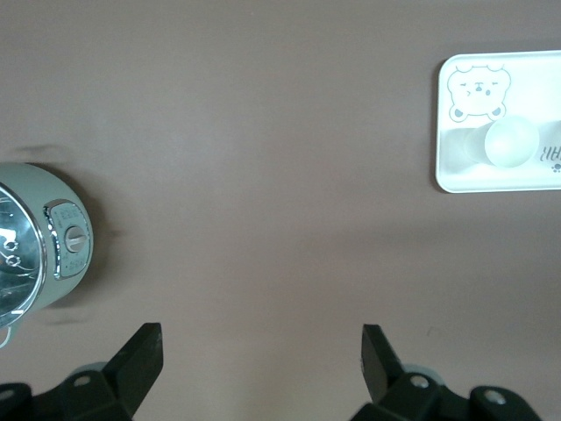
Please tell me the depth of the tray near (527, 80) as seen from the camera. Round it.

About 55 centimetres.

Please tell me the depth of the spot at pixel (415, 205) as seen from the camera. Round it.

About 59 centimetres.

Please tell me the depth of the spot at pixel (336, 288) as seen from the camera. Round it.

About 61 centimetres.

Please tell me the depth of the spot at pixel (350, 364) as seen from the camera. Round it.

About 63 centimetres.

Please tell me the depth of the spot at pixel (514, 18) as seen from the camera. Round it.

About 54 centimetres.

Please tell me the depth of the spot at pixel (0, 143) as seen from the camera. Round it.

About 58 centimetres.

